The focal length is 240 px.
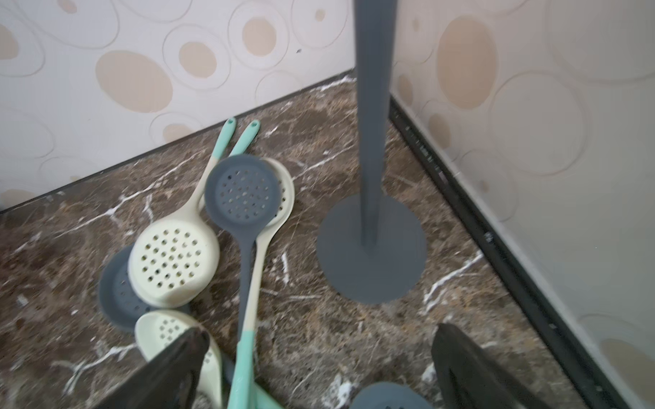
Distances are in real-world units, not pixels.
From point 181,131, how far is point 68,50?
0.182 m

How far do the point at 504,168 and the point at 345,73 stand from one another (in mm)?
338

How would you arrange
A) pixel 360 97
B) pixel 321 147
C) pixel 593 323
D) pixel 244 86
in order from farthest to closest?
pixel 244 86, pixel 321 147, pixel 593 323, pixel 360 97

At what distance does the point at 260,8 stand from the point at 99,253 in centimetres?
44.4

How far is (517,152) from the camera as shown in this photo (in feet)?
0.924

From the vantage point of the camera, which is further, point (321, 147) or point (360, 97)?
point (321, 147)

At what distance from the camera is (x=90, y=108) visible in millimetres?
403

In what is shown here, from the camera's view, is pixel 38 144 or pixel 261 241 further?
pixel 38 144

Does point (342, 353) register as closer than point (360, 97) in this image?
No

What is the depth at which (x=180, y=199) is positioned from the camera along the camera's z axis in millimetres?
398

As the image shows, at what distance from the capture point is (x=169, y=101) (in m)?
0.440

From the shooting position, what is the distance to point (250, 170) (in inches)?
13.25

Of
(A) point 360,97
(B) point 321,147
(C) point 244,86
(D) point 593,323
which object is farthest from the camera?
(C) point 244,86

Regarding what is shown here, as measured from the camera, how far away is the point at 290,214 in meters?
0.361

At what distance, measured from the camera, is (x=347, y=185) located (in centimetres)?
36.5

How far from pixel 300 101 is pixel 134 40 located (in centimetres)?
26.8

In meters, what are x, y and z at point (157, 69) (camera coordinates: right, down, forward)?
(-0.286, -0.213, 0.395)

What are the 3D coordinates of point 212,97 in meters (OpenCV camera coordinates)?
(-0.224, -0.195, 0.460)

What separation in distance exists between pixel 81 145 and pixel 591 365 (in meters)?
0.797

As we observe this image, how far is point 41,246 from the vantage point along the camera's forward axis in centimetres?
39.3

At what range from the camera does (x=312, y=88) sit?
0.496m

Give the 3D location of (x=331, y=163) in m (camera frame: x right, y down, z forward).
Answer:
(0.006, -0.062, 0.388)

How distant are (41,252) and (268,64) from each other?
1.598 feet
